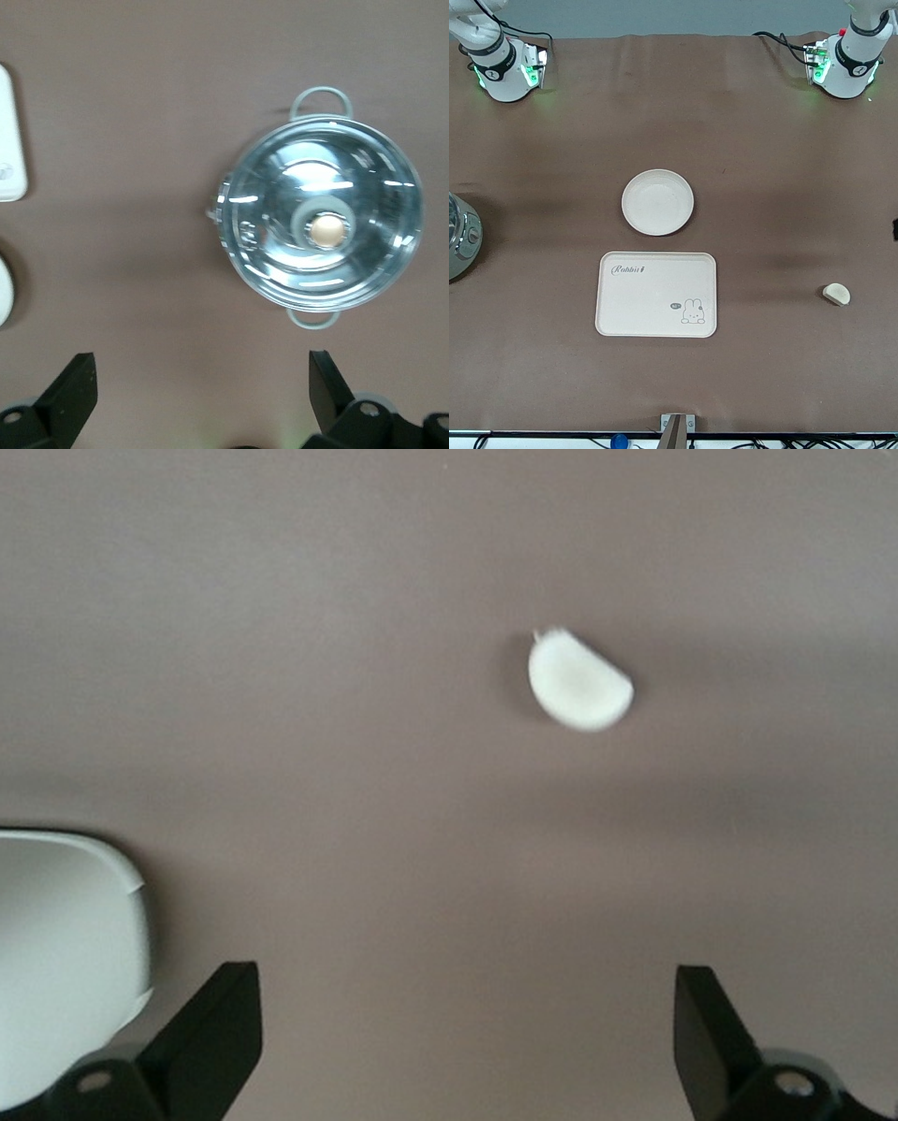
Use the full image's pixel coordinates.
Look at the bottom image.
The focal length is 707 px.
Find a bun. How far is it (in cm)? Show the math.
Position in the image: (579, 682)
Edge pixels: (529, 651), (620, 718)
Size in pixels = √((620 - 529)² + (718 - 651)²) = 113 px
Actual size ≈ 6.5 cm
Depth = focal length × actual size / size in pixels = 707 × 6.5 / 113 = 40.7 cm
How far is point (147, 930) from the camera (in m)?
0.45
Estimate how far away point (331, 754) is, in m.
0.44
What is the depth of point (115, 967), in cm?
40.6
